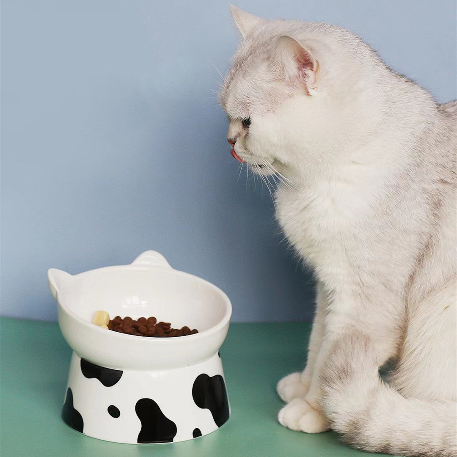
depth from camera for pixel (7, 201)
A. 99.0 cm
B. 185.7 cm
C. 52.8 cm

A

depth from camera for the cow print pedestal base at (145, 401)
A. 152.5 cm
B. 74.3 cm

B

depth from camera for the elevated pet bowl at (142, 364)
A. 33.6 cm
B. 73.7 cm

B

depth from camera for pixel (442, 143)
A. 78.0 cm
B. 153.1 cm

A

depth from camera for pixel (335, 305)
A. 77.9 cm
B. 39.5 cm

A

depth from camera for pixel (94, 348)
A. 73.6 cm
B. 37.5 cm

A

